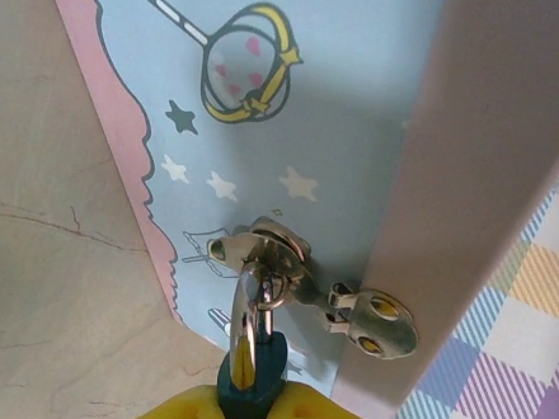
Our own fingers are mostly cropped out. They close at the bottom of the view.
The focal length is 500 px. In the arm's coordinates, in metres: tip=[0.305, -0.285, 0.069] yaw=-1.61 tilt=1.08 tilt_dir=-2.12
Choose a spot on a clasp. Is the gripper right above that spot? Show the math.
Clasp: at (271, 254)
Going straight down, the gripper lands at: (50, 296)
Gap right in the picture ≈ 0.019 m
Gap up in the picture ≈ 0.023 m
Picture right, in the arm's axes = (cos(yaw), sin(yaw)) = (cos(-1.61), sin(-1.61)) = (-0.039, -0.999)
Picture up, in the arm's axes = (-sin(yaw), cos(yaw)) = (0.999, -0.039)
Move = gap right · picture right + gap up · picture up = 0.019 · (-0.039, -0.999) + 0.023 · (0.999, -0.039) = (0.022, -0.020) m
Target = tip + move = (0.305, -0.285) + (0.022, -0.020) = (0.327, -0.305) m
Distance to move = √(0.022² + (-0.020)²) = 0.030 m
Lined up (within 0.02 m)? 0.030 ≥ 0.02, so no
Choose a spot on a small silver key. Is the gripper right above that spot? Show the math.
Small silver key: at (244, 321)
Going straight down, the gripper lands at: (50, 296)
Gap right in the picture ≈ 0.008 m
Gap up in the picture ≈ 0.018 m, ignoring height (the point only appears below the landing spot because of the viewpoint)
Picture right, in the arm's axes = (cos(yaw), sin(yaw)) = (cos(-1.61), sin(-1.61)) = (-0.039, -0.999)
Picture up, in the arm's axes = (-sin(yaw), cos(yaw)) = (0.999, -0.039)
Move = gap right · picture right + gap up · picture up = 0.008 · (-0.039, -0.999) + 0.018 · (0.999, -0.039) = (0.018, -0.009) m
Target = tip + move = (0.305, -0.285) + (0.018, -0.009) = (0.323, -0.294) m
Distance to move = √(0.018² + (-0.009)²) = 0.02012 m
Lined up (within 0.02 m)? 0.02012 ≥ 0.02, so no
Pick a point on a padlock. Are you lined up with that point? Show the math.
Padlock: at (255, 381)
Going straight down, the gripper lands at: (50, 296)
Gap right in the picture ≈ 0.003 m
Gap up in the picture ≈ 0.012 m, ignoring height (the point only appears below the landing spot because of the viewpoint)
Picture right, in the arm's axes = (cos(yaw), sin(yaw)) = (cos(-1.61), sin(-1.61)) = (-0.039, -0.999)
Picture up, in the arm's axes = (-sin(yaw), cos(yaw)) = (0.999, -0.039)
Move = gap right · picture right + gap up · picture up = 0.003 · (-0.039, -0.999) + 0.012 · (0.999, -0.039) = (0.012, -0.003) m
Target = tip + move = (0.305, -0.285) + (0.012, -0.003) = (0.317, -0.288) m
Distance to move = √(0.012² + (-0.003)²) = 0.012 m
Lined up (within 0.02 m)? 0.012 < 0.02, so yes
